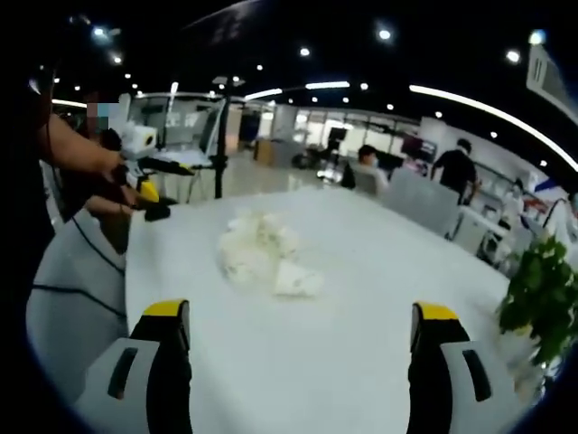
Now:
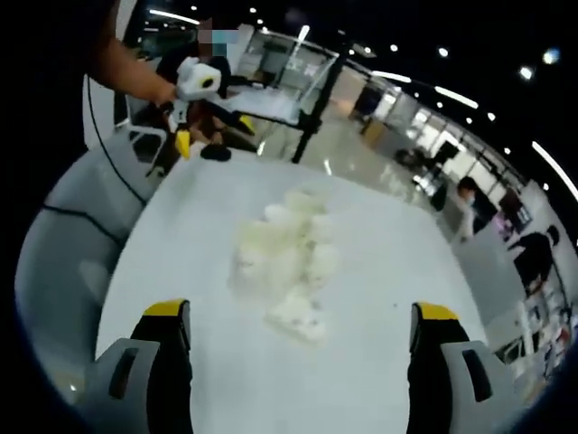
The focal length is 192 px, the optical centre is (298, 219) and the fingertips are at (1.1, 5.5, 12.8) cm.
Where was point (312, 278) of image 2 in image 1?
[288, 253]
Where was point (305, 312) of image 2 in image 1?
[299, 271]
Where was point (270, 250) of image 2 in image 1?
[248, 247]
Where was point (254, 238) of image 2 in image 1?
[233, 244]
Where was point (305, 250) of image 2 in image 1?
[270, 242]
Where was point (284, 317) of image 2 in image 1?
[285, 284]
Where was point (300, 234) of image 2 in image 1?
[261, 234]
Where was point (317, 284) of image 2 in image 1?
[293, 256]
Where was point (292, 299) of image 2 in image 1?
[285, 268]
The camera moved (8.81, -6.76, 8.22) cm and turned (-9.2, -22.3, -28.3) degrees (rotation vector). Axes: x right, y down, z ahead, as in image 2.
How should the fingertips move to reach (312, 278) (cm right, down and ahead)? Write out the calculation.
In image 1: (288, 253)
Lens distortion: small
Corrected for the turn = (288, 253) rotated by (9.2, 22.3, 28.3) degrees = (354, 233)
Disparity in y = 233 - 278 = -45 px
Pixels from centre = 233 - 219 = 14 px
Depth = (focal length · move down - pixels from centre · move ahead) / disparity = (192 · (-6.76) - 14 · 8.22) / (-45) = (-1297.92 - 115.08) / (-45) = -1413 / (-45) = 31.4 cm
Right of the camera ≈ 2.4 cm
Down from the camera ≈ 10.1 cm
Offset = (right, down, depth) - fingertips = (2.4, 10.1, 31.4) - (1.1, 5.5, 12.8) = (1.3, 4.6, 18.6) cm
Is that point where the fingertips would close? no
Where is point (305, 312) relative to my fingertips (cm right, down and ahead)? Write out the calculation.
In image 1: (299, 271)
Lens distortion: too large to triangulate
Depth by eye ≈ 25.4 cm
Right of the camera ≈ 1.0 cm
Down from the camera ≈ 13.4 cm
Offset = (right, down, depth) - fingertips = (1.0, 13.4, 25.4) - (1.1, 5.5, 12.8) = (-0.1, 7.9, 12.6) cm
Is that point where the fingertips would close? no
